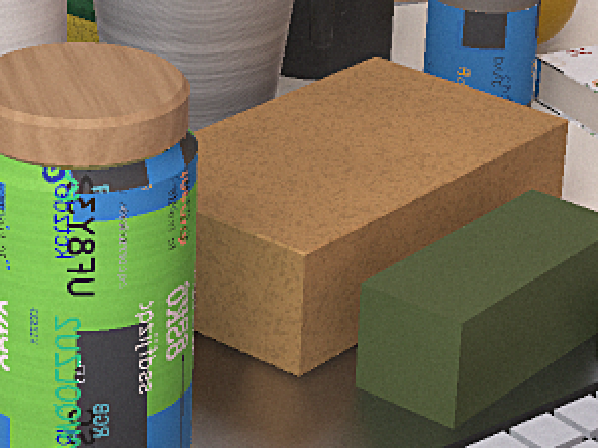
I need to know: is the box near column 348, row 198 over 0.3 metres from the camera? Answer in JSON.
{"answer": true}
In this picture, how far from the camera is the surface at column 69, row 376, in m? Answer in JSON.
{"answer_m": 0.608}
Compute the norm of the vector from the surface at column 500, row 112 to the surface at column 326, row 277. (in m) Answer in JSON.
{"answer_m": 0.134}
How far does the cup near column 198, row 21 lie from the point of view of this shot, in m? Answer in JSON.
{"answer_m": 0.796}
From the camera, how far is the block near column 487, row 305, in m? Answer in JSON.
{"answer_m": 0.684}
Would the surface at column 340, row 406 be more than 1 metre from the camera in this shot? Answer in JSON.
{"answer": false}
